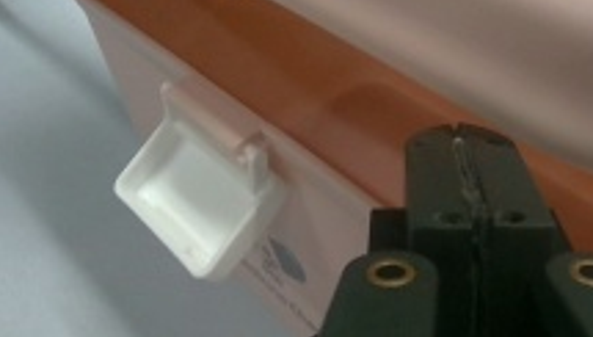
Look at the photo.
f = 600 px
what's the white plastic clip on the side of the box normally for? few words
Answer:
holding the lid shut
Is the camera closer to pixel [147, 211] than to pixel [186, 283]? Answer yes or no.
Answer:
yes
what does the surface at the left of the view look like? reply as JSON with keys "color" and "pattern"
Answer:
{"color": "pale blue-grey", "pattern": "plain"}
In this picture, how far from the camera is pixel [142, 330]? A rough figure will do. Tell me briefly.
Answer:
Estimated at 10 inches.
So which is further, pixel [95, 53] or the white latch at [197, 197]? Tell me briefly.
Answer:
Pixel [95, 53], by depth.
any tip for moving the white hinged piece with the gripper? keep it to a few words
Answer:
swing it gently about its hinge
